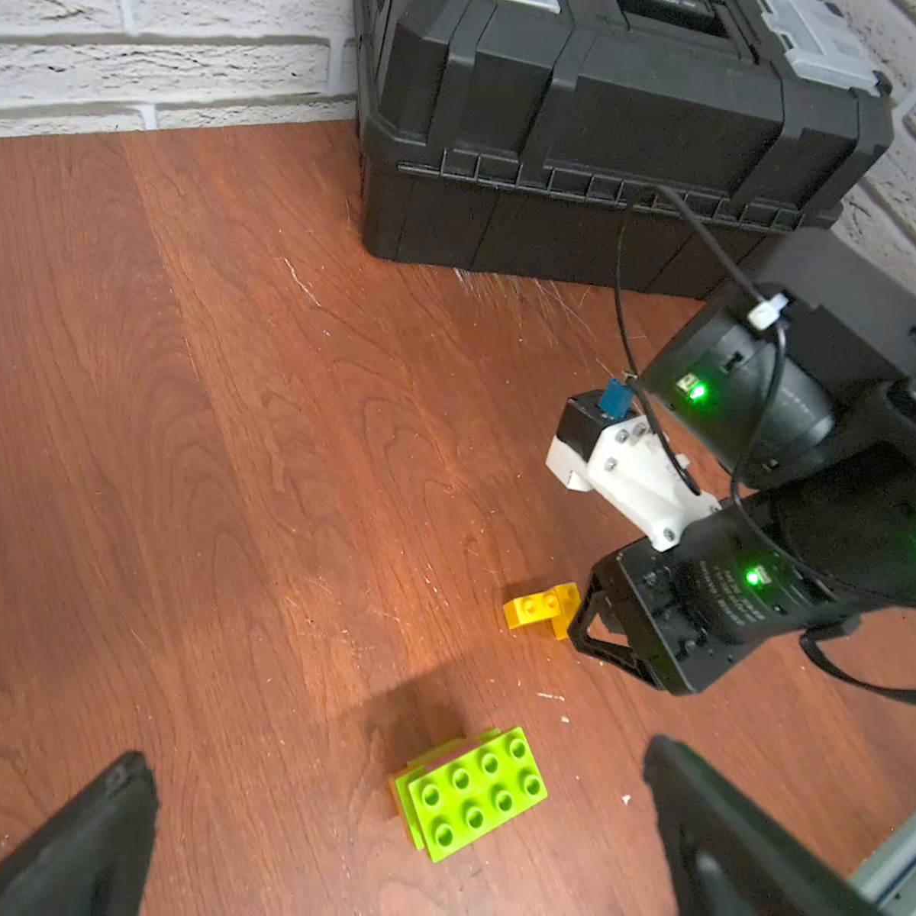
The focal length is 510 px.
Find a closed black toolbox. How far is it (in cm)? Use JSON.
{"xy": [599, 119], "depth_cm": 36.3}
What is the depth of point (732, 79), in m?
0.37
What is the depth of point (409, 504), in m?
0.37
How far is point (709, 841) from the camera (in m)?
0.08
